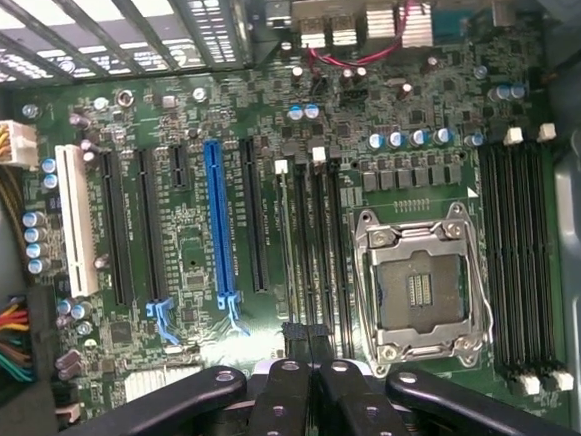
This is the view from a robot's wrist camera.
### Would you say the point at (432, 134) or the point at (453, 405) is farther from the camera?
point at (432, 134)

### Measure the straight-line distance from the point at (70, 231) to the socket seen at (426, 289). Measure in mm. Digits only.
211

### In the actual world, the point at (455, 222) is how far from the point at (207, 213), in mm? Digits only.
149

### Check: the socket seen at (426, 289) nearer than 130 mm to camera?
no

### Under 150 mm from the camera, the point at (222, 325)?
no

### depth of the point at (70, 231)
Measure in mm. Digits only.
221

